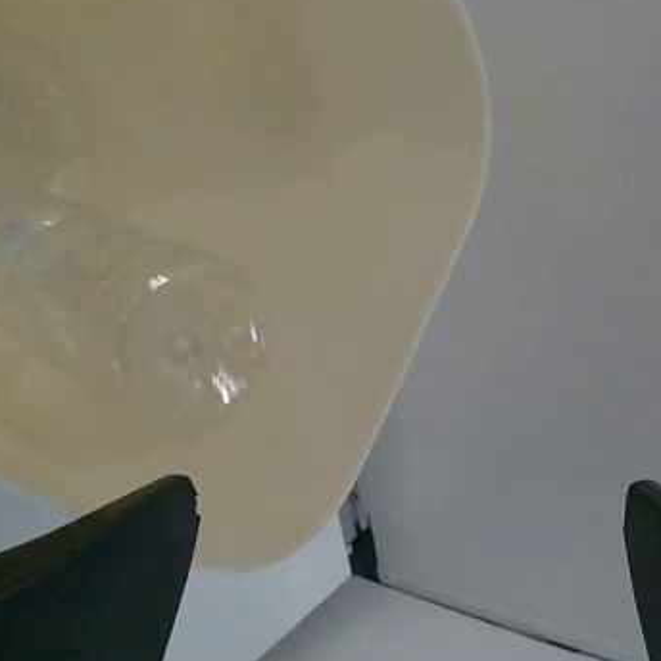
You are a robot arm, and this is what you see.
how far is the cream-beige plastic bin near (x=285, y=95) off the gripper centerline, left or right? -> 5.6 centimeters to the left
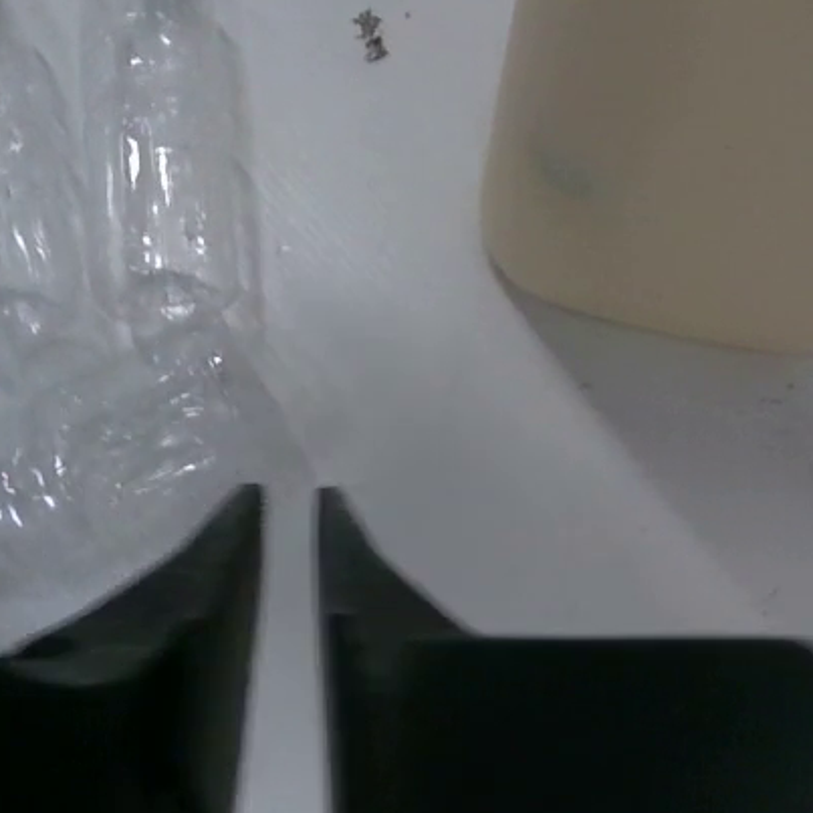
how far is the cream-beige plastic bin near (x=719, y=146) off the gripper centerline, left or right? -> 10.8 centimeters to the right
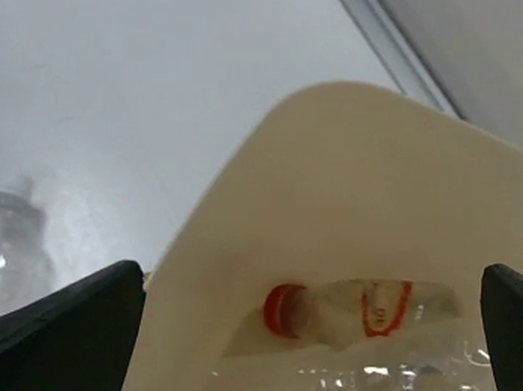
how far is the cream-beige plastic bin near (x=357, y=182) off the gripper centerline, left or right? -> 1.8 centimeters to the right
